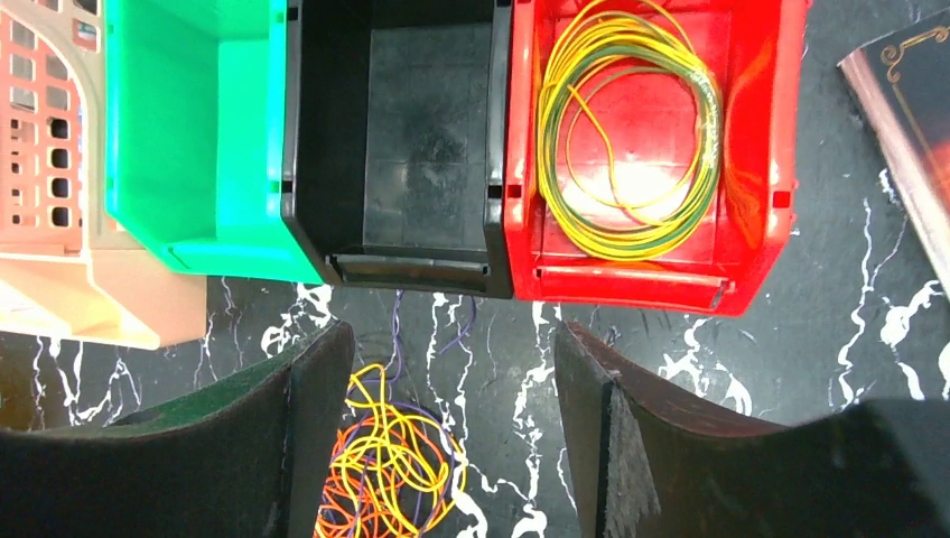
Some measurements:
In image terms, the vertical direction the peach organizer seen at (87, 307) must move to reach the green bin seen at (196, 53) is up.
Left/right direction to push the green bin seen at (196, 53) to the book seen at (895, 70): right.
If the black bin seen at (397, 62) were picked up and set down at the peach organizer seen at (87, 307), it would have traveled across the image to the left.
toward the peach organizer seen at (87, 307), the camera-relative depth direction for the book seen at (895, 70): farther
